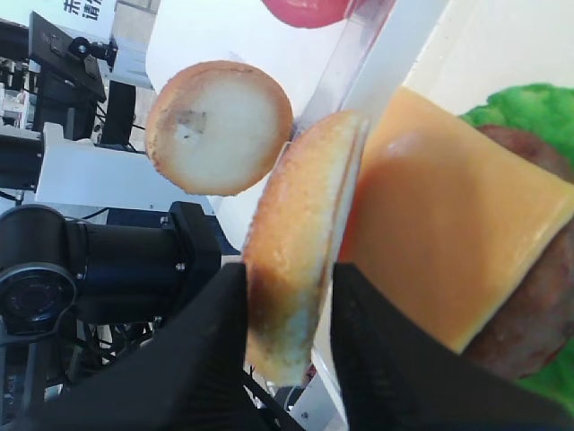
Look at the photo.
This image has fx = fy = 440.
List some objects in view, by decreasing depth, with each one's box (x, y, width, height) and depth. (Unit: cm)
- white tray: [313, 0, 261, 415], 20.3 cm
- green lettuce: [461, 84, 113, 331], 15.5 cm
- orange cheese slice: [340, 88, 234, 264], 14.5 cm
- brown burger patty: [463, 125, 111, 255], 12.4 cm

